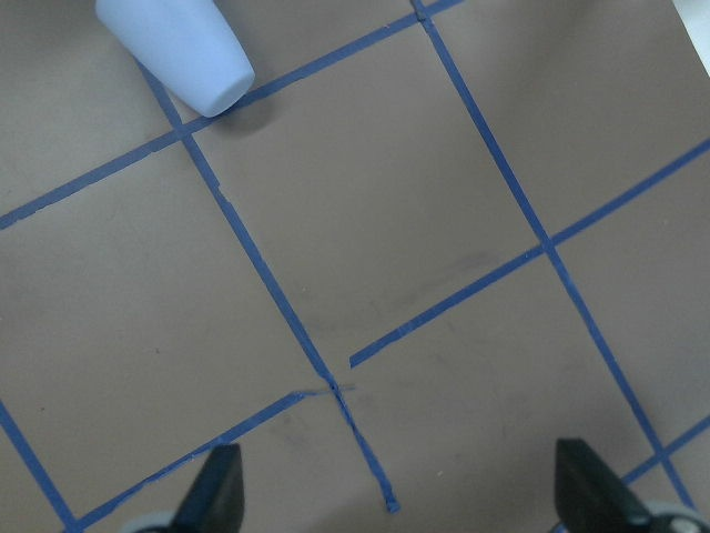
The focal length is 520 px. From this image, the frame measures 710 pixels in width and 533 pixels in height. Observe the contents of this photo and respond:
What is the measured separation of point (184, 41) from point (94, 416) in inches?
11.79

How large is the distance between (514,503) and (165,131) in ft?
1.475

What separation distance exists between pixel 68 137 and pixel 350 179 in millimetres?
233

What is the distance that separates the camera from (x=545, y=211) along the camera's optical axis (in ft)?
1.583

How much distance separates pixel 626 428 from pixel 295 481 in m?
0.315

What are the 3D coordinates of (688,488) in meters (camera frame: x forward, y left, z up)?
(0.500, -0.324, -0.214)

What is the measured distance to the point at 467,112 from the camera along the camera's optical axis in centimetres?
47.2

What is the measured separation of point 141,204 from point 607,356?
0.442 metres

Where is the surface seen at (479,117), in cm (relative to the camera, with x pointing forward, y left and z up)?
(47.4, -11.3, 13.9)

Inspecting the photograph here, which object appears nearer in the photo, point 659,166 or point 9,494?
point 9,494

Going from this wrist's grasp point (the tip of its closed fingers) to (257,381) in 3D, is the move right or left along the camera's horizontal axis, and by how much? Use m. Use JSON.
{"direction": "left", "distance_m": 0.096}

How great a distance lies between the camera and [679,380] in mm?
501

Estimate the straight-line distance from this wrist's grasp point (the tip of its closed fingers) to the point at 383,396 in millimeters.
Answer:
299

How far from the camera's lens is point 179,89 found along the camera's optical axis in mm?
384

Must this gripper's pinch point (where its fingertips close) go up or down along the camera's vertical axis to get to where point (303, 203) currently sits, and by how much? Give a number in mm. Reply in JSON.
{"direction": "up", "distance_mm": 114}

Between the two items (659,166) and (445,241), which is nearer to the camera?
(445,241)

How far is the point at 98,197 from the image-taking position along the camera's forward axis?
420mm

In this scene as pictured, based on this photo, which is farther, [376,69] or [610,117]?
[610,117]

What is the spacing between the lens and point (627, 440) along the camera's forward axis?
491mm

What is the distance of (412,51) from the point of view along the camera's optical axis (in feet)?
1.526

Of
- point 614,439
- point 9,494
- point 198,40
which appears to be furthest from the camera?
point 614,439

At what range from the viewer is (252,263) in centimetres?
43.8

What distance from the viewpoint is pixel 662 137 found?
504 millimetres

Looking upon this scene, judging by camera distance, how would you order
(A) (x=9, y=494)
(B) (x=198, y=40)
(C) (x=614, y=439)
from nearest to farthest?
(B) (x=198, y=40) → (A) (x=9, y=494) → (C) (x=614, y=439)

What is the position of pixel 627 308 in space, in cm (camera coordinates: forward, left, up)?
(49.4, -26.0, -3.8)

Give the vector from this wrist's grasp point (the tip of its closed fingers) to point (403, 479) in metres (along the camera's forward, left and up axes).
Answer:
(0.294, -0.029, -0.128)

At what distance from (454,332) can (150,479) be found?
0.934ft
